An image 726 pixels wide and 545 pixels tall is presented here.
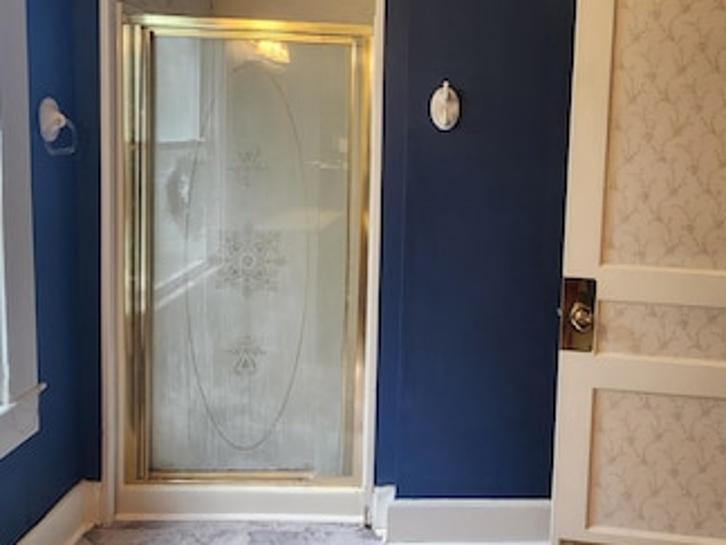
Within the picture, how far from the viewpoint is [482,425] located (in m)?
2.19

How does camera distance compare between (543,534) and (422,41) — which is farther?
(543,534)

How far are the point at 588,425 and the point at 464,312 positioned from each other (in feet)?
1.71

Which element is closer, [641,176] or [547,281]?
[641,176]

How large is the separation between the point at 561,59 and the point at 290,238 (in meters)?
1.22

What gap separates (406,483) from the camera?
2.27 meters

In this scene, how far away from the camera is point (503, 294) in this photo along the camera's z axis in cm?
207

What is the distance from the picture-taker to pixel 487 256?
2046 millimetres

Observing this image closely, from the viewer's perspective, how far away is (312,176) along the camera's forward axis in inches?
93.1

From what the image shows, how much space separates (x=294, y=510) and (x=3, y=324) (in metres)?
1.19

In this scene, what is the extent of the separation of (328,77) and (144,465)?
1.63m

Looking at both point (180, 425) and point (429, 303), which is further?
point (180, 425)

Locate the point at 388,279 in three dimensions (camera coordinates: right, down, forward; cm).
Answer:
(11, 1, 219)

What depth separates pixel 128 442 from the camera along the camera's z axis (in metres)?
2.59

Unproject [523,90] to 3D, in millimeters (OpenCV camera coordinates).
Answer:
(534, -602, 1898)

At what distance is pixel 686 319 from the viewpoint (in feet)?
5.72

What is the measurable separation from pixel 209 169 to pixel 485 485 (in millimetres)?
1525

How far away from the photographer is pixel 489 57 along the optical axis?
188 cm

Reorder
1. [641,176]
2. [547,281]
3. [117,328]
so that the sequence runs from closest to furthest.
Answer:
[641,176]
[547,281]
[117,328]

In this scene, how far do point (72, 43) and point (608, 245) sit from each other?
74.1 inches

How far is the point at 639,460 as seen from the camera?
190cm

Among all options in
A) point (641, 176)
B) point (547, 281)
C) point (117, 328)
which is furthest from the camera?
point (117, 328)

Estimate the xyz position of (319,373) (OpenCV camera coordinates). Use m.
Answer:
(-0.14, 0.37, 2.53)
